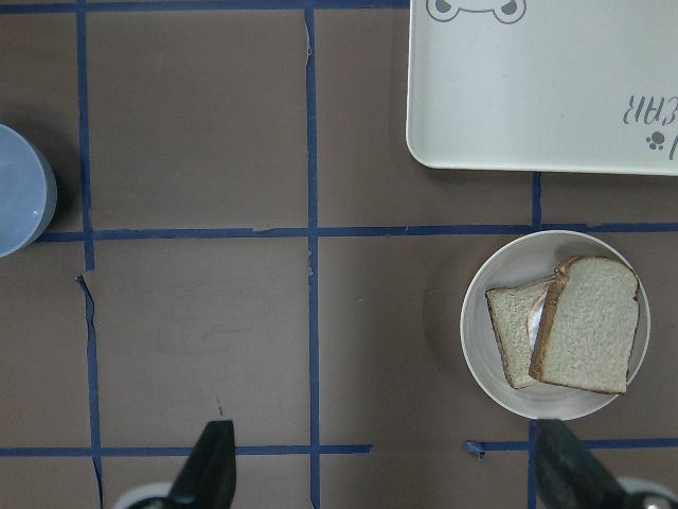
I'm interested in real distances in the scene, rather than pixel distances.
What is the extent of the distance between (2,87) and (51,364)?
0.978 feet

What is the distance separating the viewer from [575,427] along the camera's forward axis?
1.764ft

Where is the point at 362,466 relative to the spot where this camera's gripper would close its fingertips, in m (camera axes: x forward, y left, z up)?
(0.377, -0.011, -0.172)

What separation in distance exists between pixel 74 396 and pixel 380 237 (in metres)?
0.37

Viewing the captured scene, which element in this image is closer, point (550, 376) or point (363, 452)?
point (550, 376)

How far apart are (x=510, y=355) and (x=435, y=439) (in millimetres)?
123

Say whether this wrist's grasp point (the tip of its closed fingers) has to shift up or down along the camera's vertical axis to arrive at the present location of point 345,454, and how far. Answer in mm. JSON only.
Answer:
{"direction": "down", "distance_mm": 159}

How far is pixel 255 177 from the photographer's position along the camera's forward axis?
1.711 ft

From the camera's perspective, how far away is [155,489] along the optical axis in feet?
1.76

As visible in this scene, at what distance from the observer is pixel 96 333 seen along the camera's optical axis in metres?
0.53

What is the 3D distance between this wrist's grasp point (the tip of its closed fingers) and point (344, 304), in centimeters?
36.9

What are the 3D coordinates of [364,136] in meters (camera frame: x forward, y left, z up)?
(0.520, -0.024, 0.127)

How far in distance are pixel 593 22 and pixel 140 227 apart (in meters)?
0.52

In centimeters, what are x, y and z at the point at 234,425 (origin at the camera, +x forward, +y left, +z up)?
(53.5, 11.7, -18.4)

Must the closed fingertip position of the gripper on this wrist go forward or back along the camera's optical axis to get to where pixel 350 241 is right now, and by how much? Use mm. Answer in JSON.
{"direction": "forward", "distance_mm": 365}

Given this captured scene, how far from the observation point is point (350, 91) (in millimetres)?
517

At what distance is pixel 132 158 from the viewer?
1.704 ft

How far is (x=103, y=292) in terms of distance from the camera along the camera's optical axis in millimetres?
526

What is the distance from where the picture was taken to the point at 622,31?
0.51m

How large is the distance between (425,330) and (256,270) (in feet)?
0.63

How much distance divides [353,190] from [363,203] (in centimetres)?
1.8

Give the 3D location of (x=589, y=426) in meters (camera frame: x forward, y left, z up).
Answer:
(0.538, -0.272, -0.187)

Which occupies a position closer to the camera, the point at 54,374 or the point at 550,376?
the point at 550,376

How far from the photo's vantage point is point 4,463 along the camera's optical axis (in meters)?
0.54

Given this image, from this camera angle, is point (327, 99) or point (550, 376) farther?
point (327, 99)
